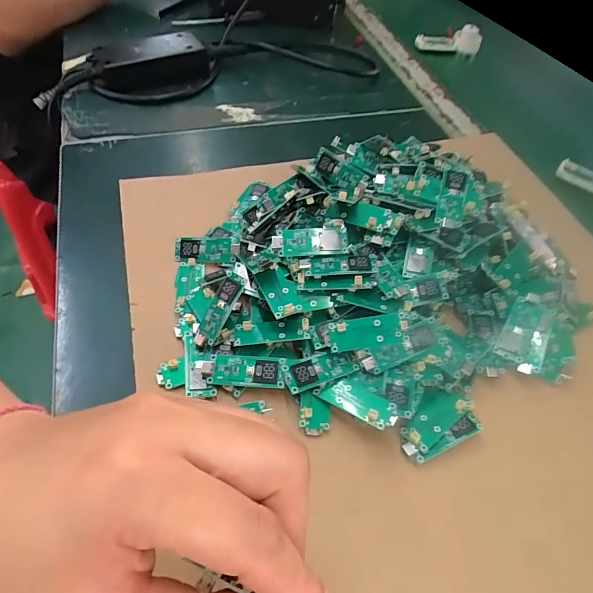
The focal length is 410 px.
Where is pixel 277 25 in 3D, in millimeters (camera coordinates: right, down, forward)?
(-26, -376, 567)

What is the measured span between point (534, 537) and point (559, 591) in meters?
0.025

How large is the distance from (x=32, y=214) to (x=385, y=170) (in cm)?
83.2

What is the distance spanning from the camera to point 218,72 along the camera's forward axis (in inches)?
18.80

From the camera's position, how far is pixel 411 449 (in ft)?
0.787

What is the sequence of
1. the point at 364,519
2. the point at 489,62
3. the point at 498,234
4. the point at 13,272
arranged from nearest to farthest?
the point at 364,519, the point at 498,234, the point at 489,62, the point at 13,272

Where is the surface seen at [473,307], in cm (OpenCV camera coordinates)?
(13.2, 0.8, 30.6)

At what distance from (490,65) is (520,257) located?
0.433 m

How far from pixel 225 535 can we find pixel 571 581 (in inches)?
8.60

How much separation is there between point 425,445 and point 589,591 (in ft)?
0.353

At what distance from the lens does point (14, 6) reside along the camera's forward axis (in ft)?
1.626

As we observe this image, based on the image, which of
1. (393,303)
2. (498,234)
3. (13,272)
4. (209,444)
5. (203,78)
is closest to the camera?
(209,444)

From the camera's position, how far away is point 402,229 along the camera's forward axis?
293 mm

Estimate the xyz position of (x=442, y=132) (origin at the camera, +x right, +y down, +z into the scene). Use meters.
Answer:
(0.166, -0.186, 0.465)

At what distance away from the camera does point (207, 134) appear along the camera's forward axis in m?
0.419

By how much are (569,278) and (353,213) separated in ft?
0.610

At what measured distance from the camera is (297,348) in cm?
27.3

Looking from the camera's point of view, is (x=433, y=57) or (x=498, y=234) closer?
(x=498, y=234)

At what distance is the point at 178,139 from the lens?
41.4 cm

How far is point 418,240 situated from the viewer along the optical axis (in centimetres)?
29.4

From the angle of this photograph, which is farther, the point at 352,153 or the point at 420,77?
the point at 420,77

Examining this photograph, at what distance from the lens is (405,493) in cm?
23.2

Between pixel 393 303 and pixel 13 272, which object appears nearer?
pixel 393 303
